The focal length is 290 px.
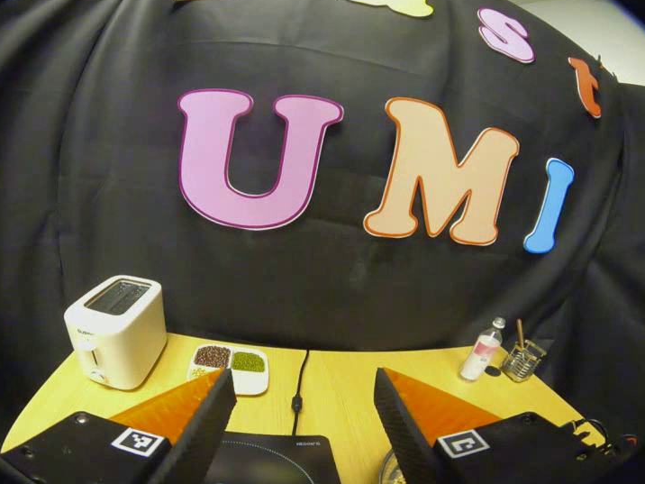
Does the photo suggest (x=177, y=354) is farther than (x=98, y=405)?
Yes

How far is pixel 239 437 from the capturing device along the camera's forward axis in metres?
0.31

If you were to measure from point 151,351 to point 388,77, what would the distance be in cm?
75.9

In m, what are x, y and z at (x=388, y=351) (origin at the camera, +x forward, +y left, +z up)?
(0.662, -0.169, -0.309)

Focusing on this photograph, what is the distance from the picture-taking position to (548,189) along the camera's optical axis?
569mm

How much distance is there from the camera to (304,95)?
464 millimetres

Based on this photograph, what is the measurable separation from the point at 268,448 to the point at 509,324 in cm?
75.9

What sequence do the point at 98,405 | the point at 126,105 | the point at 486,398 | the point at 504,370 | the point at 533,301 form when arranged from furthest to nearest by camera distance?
the point at 533,301 > the point at 504,370 > the point at 486,398 > the point at 126,105 > the point at 98,405

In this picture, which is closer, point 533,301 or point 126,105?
point 126,105

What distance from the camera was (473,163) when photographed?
0.53 m

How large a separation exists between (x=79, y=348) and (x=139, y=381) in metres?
0.13

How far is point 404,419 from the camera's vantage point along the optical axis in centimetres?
8.8

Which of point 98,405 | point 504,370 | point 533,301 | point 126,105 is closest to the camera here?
point 98,405

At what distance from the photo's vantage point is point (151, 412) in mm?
80

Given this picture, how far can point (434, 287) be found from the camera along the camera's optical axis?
61.6cm

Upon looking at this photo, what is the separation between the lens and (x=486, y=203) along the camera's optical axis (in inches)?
21.95

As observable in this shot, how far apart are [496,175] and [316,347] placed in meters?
0.61

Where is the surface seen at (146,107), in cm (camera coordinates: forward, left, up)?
(43.3, 34.5, 30.5)

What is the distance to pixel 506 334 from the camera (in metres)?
0.72

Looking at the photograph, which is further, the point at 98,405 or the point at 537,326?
the point at 537,326

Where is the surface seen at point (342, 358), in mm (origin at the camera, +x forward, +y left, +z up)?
(608, -49, -301)

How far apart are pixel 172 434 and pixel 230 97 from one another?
21.48 inches

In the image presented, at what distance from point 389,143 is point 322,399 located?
0.56 metres
